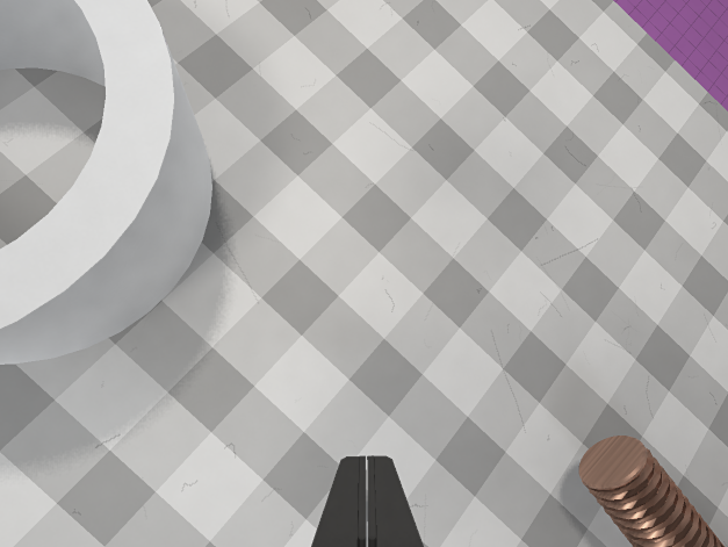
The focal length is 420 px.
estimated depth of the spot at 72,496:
0.111 m
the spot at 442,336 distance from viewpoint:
0.138 m
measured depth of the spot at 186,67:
0.137 m
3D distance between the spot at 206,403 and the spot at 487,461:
0.088 m
